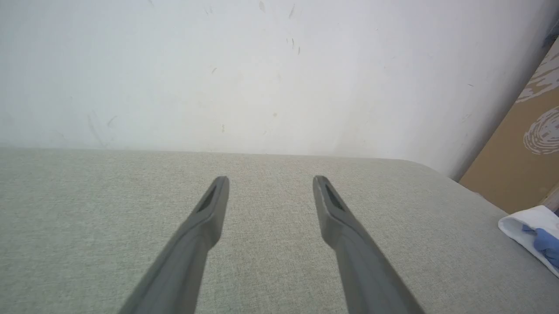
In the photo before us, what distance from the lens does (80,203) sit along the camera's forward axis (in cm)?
23.2

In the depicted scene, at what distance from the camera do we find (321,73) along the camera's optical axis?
526 mm

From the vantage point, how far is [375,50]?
0.534 metres

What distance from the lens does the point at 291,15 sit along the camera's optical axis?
17.28 inches

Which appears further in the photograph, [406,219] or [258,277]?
[406,219]

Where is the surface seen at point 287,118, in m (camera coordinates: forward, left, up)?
(0.566, -0.025, 0.088)

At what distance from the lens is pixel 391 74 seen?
1.911ft

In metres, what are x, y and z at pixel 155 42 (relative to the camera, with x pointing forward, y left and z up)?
(0.400, 0.231, 0.207)

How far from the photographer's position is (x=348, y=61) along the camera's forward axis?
0.527 meters

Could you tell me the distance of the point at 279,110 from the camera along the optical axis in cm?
54.8

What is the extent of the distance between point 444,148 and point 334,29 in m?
0.694

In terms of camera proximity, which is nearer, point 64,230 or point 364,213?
point 64,230

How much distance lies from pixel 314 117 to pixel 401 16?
12.56 inches

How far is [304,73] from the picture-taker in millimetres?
515

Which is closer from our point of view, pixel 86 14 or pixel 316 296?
pixel 316 296

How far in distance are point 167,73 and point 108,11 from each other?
134 mm

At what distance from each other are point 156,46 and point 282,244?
42.1cm
